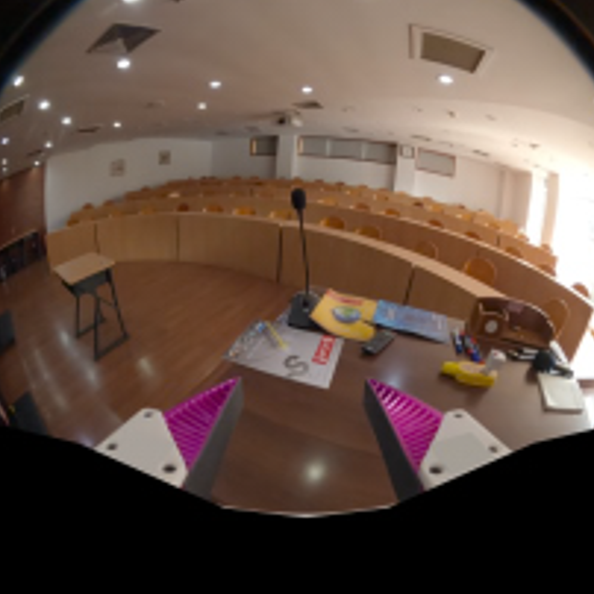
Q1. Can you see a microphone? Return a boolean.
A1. true

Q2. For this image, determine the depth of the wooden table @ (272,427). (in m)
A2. 0.46 m

